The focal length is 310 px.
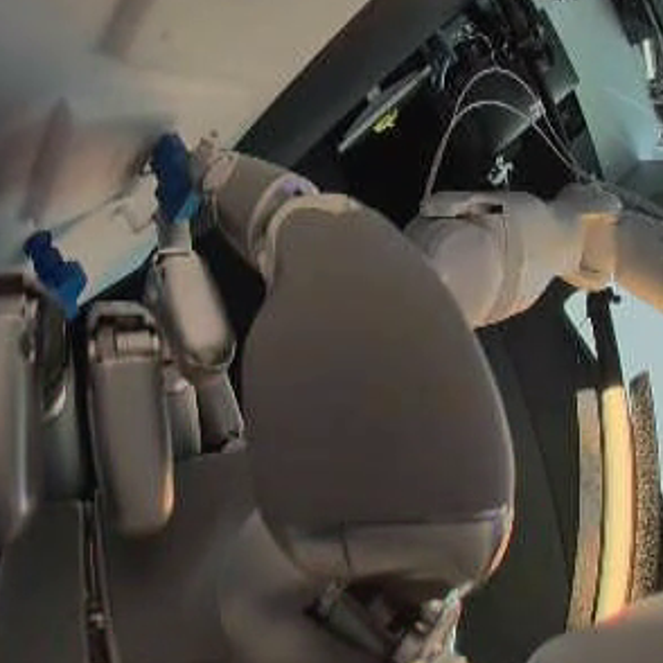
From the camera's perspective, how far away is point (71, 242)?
0.117 meters

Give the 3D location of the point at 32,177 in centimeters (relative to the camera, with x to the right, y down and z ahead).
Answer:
(-9.4, -3.8, 6.0)

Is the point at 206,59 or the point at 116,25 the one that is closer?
the point at 116,25

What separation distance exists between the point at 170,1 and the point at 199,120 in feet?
0.250

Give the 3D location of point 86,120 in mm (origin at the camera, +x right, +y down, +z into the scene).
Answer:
(-72, -50, 62)

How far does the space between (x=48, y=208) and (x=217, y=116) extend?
9.4 centimetres

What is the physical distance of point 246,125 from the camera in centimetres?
18.4

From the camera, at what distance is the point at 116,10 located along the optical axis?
0.140 ft

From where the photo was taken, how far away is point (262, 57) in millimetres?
116

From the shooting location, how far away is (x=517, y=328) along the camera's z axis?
7.479 ft

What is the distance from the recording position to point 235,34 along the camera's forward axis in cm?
8.5

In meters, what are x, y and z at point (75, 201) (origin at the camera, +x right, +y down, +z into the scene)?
(-0.101, -0.040, 0.087)

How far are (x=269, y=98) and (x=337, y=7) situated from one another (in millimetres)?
66

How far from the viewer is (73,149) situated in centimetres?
6.5

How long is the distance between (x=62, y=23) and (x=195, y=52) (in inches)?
2.00

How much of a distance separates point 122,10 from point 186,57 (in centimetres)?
3.4

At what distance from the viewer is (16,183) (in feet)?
0.181

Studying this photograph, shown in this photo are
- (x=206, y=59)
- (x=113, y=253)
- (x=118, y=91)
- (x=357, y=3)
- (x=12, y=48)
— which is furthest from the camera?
(x=113, y=253)

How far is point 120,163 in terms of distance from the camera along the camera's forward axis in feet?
0.312

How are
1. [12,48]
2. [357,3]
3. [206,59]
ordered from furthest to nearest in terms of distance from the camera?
[357,3], [206,59], [12,48]

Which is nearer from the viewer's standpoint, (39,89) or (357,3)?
(39,89)

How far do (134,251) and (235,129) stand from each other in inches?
5.08

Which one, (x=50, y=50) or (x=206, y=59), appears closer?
(x=50, y=50)
